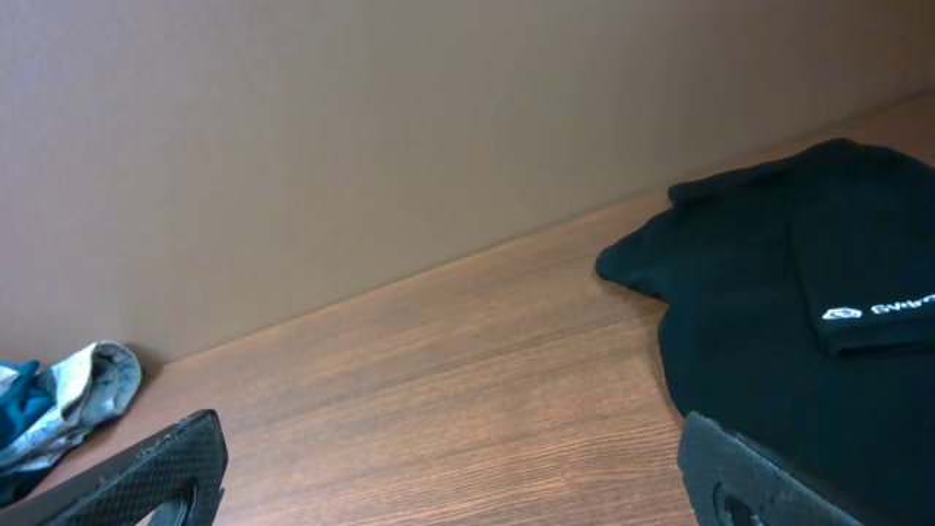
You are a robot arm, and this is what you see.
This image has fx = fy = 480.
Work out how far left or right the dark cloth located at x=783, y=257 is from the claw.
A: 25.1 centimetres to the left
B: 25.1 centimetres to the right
B
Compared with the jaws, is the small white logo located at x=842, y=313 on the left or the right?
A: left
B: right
B
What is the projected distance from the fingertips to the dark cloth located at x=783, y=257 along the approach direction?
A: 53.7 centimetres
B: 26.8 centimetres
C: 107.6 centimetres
B
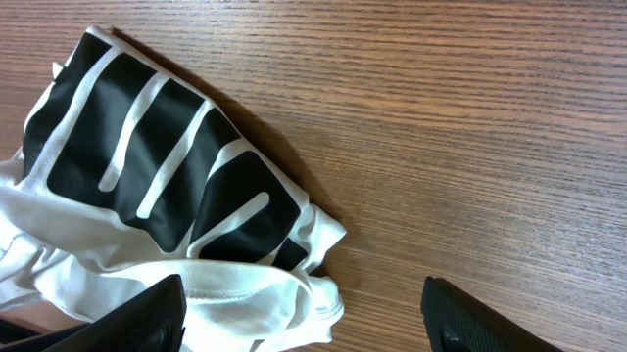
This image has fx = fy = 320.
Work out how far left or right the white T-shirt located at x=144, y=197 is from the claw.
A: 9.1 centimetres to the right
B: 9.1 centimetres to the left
B
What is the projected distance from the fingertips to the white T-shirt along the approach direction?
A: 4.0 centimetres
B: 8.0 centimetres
B
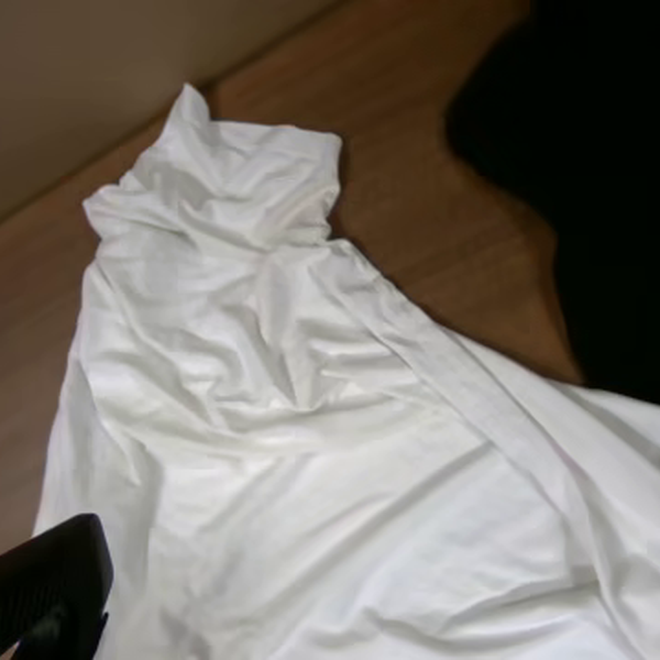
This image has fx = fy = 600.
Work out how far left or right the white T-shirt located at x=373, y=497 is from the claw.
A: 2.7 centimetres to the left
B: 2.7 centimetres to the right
A
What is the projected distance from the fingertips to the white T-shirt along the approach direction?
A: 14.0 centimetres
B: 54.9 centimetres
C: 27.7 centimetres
C
